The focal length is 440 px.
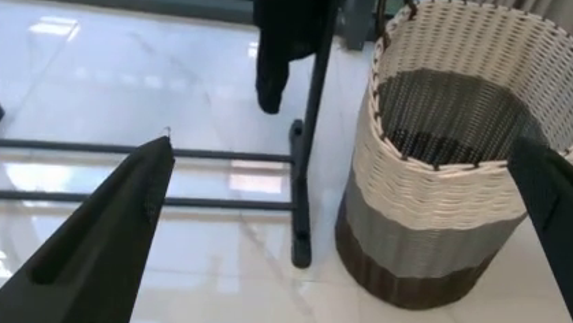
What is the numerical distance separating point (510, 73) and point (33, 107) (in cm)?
108.1

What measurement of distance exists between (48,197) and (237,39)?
0.752m

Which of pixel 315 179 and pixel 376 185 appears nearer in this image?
pixel 376 185

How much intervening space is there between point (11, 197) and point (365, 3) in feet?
3.532

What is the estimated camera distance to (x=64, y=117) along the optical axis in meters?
1.074

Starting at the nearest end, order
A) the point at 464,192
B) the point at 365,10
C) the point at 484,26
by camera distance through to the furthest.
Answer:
the point at 464,192, the point at 484,26, the point at 365,10

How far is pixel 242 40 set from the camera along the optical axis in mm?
1405

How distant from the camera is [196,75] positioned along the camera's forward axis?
1249 mm

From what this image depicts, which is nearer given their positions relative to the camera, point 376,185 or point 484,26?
point 376,185

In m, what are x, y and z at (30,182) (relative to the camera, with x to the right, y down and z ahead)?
(-0.533, 0.044, 0.944)

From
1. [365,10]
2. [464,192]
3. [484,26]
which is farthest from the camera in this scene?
[365,10]

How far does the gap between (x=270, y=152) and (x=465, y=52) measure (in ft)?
1.640

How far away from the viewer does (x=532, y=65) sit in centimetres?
83.6

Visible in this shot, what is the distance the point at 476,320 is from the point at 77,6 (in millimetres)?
1397

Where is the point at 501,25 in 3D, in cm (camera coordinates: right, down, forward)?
(42.0, -26.6, 84.2)

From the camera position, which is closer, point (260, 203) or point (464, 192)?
point (464, 192)

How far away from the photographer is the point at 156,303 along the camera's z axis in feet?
2.640

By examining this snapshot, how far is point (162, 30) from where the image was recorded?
1372 mm

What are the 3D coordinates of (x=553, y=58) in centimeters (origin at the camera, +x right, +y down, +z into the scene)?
(49.5, -19.2, 79.3)

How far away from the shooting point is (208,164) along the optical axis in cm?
104.6

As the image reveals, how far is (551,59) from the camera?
0.796m

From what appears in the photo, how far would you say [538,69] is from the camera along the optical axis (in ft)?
2.698

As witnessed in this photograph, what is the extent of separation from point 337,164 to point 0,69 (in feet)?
2.925
